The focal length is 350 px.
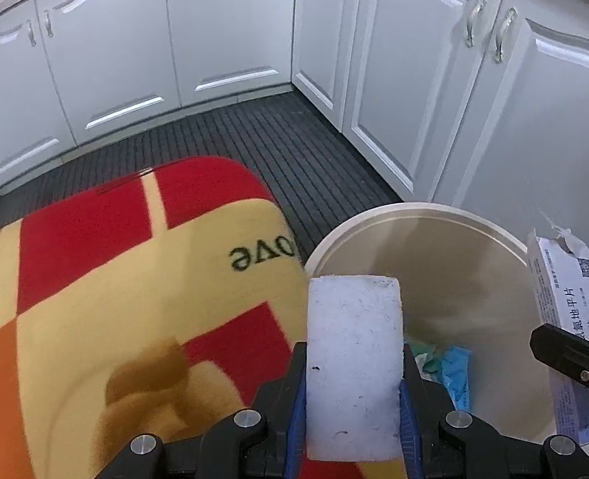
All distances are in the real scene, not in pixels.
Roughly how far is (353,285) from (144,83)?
133.2cm

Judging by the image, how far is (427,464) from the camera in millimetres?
54

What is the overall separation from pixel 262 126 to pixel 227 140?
0.464 feet

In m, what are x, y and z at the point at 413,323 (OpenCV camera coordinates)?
(0.169, 0.119, 0.466)

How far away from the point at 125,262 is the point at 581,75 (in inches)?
22.84

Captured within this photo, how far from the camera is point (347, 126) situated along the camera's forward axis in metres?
1.055

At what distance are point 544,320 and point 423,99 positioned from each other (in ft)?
2.226

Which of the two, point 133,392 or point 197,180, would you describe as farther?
point 197,180

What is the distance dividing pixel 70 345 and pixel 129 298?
0.051 metres

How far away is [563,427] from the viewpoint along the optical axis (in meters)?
0.106

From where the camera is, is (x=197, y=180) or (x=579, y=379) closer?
(x=579, y=379)

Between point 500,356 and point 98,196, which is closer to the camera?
point 98,196

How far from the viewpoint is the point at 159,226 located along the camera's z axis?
23.4cm

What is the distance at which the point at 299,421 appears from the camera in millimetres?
77

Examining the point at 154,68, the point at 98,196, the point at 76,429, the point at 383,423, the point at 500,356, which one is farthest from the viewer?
the point at 154,68

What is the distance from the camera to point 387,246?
357mm

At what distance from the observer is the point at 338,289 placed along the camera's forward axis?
93 mm

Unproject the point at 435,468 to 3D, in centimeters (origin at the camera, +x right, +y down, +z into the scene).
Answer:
(2.6, 4.5, 5.3)

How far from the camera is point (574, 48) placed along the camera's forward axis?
1.046 ft

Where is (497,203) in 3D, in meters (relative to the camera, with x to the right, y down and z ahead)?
(0.384, -0.077, 0.584)

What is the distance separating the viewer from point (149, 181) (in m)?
0.268

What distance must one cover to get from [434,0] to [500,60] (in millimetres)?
208

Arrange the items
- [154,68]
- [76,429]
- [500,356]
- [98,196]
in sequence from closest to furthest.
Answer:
[76,429], [98,196], [500,356], [154,68]
